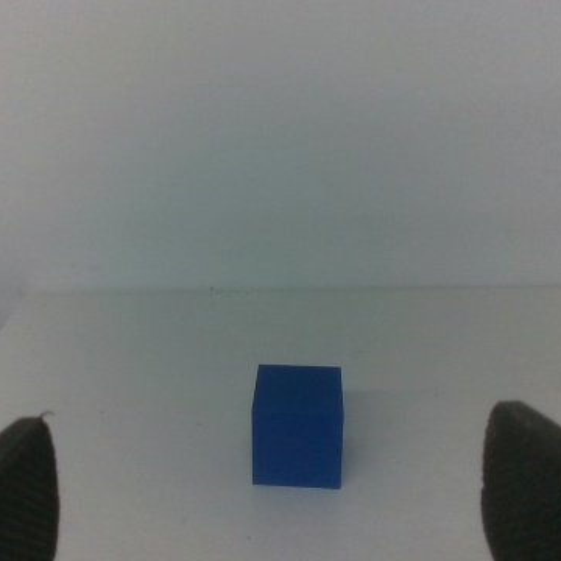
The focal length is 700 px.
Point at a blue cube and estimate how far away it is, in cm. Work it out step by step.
Position in the image: (296, 424)
Opposite edges: (297, 365), (297, 486)
Apparent size = 486 - 365 = 121 px
Real size ≈ 6.9 cm
Depth = focal length · real size / apparent size = 700 · 6.9 / 121 = 39.9 cm
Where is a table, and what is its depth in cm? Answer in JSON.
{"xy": [527, 334], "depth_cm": 56.4}
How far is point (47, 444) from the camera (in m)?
0.116
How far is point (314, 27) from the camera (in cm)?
55.5
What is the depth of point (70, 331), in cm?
58.2
